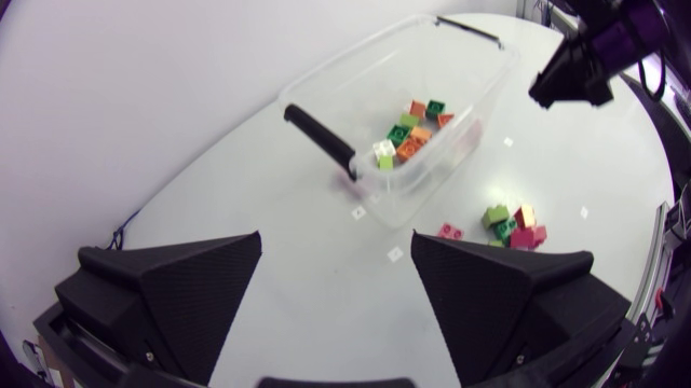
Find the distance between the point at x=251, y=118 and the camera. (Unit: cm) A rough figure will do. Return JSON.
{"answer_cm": 58}
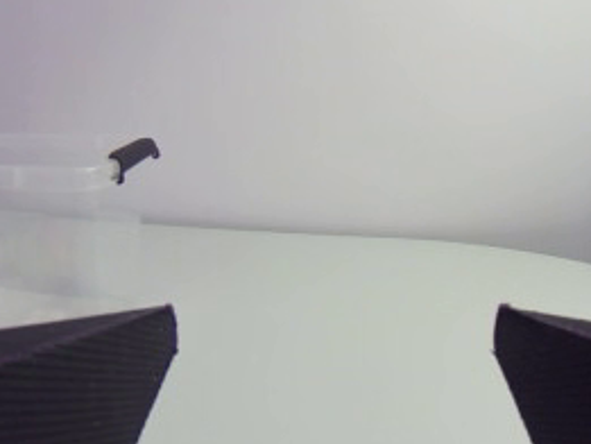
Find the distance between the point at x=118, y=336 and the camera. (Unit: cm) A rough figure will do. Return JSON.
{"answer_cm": 8}
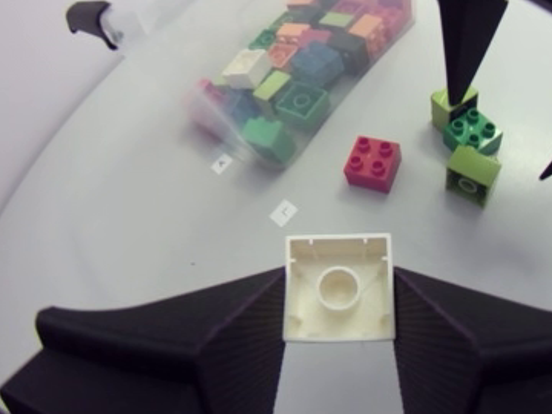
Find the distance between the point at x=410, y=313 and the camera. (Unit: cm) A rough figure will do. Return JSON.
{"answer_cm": 8}
